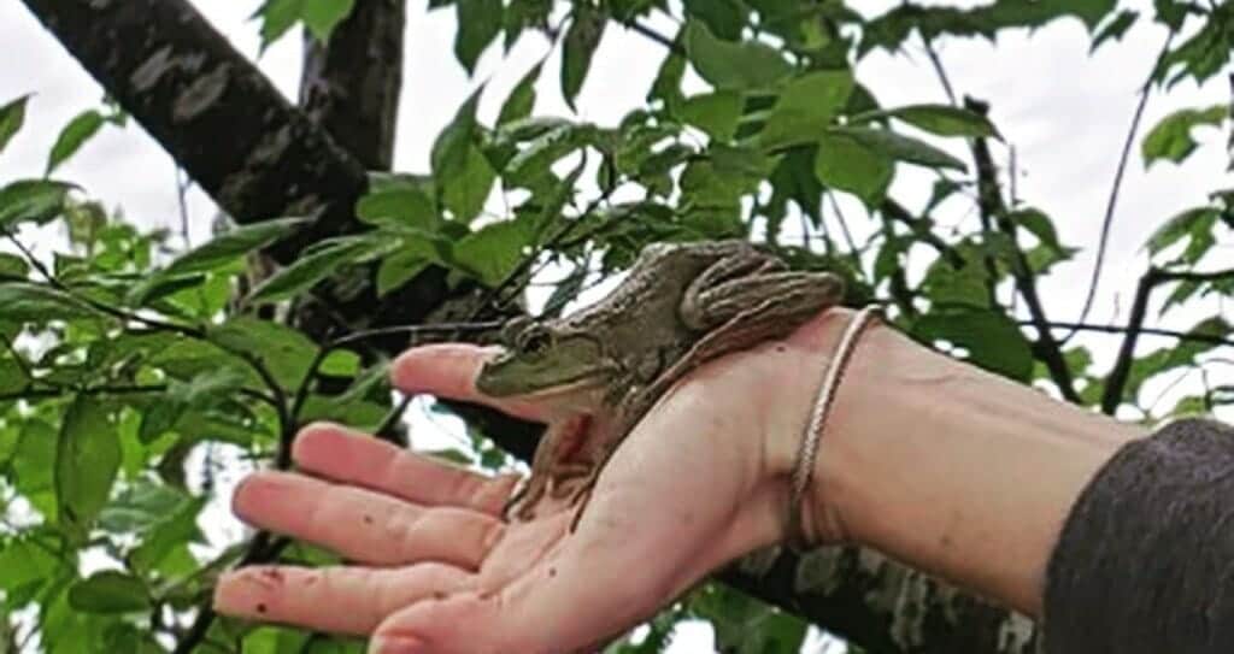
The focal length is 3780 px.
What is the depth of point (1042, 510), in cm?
87.7
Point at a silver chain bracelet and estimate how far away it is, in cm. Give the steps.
Pixel: (820, 420)
Opposite edges: (789, 545), (864, 307)
Apparent size = √((864 - 789)² + (545 - 307)²) = 250 px
True size ≈ 6.0 cm
Distance = focal length × true size / apparent size = 3780 × 6.0 / 250 = 90.7 cm
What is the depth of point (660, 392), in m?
0.910
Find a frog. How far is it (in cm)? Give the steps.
Pixel: (641, 351)
Opposite edges: (505, 510), (779, 258)
Apparent size = √((779 - 505)² + (510 - 258)²) = 372 px
True size ≈ 9.1 cm
Distance = focal length × true size / apparent size = 3780 × 9.1 / 372 = 92.5 cm
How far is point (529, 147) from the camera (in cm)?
107.3
